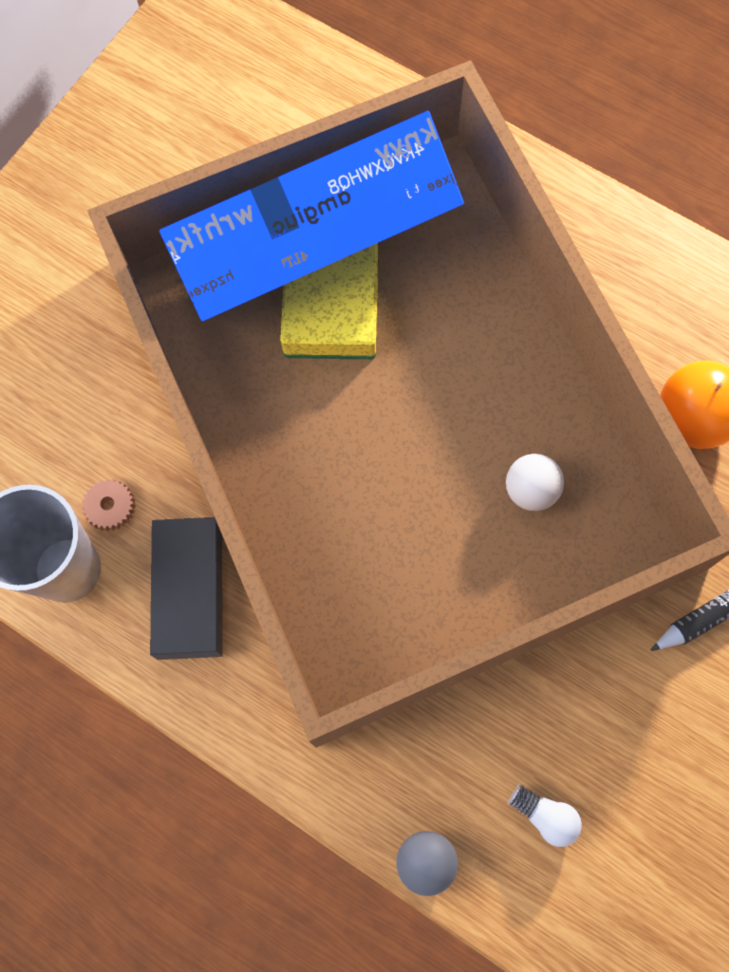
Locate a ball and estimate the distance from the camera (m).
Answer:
[534,482], 0.727 m

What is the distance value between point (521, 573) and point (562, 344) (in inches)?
7.02

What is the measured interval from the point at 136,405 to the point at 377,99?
0.285m

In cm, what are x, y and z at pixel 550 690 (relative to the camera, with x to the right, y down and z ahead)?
(12.6, 13.9, 72.8)

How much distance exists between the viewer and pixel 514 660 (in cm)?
73.4

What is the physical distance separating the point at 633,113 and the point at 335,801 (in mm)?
1462

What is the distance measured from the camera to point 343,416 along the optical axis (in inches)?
30.88

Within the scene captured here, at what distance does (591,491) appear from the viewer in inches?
30.10

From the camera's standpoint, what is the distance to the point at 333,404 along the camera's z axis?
0.787 metres

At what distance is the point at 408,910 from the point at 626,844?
838 millimetres

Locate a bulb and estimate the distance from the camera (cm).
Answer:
(548, 816), 68.2 cm

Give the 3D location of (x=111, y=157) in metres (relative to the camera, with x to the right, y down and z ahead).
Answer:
(-0.202, -0.263, 0.854)

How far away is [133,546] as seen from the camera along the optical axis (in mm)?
762

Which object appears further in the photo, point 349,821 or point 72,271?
point 72,271

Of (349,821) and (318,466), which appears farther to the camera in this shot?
(318,466)

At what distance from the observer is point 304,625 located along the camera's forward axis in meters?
0.741

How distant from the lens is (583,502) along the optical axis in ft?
2.501

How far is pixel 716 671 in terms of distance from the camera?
73.0 centimetres

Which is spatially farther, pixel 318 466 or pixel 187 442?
pixel 318 466
